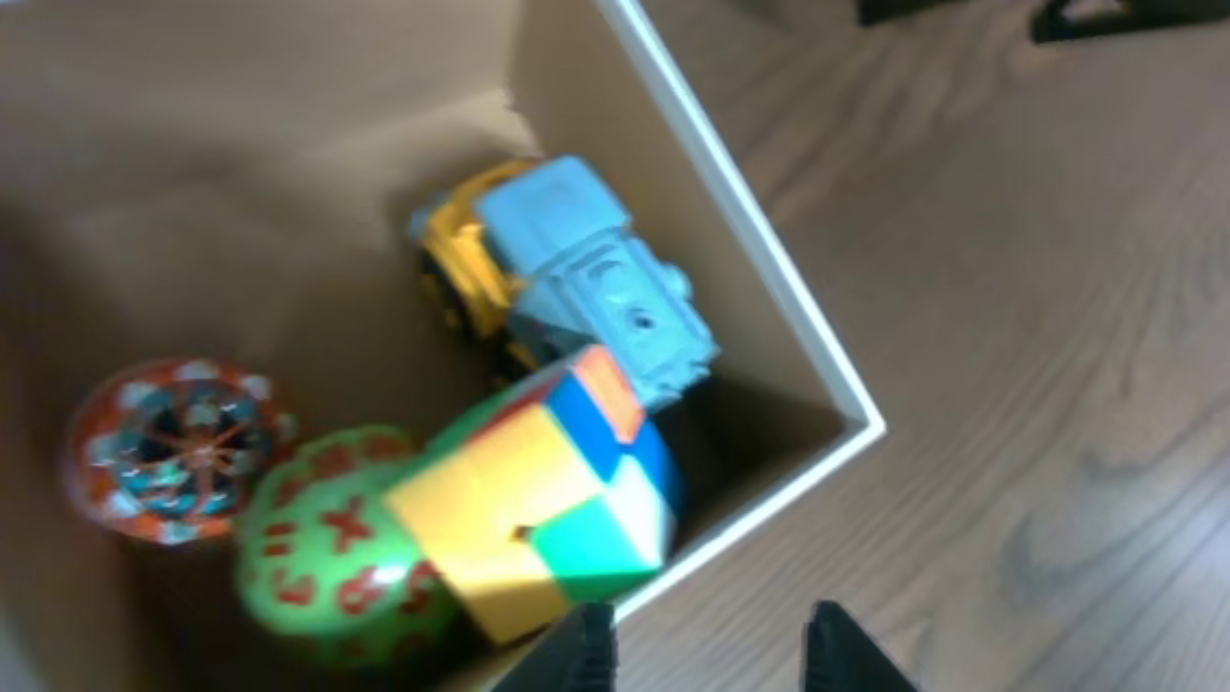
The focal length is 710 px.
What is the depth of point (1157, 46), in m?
0.478
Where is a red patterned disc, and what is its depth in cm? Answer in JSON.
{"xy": [173, 440], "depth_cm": 18.4}
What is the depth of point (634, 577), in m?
0.166
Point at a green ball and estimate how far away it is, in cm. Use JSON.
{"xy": [321, 549], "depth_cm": 16.9}
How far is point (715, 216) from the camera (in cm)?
20.5
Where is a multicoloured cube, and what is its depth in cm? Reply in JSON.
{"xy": [547, 497], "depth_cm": 16.0}
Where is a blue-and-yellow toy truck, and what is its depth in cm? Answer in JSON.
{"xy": [573, 270], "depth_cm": 20.4}
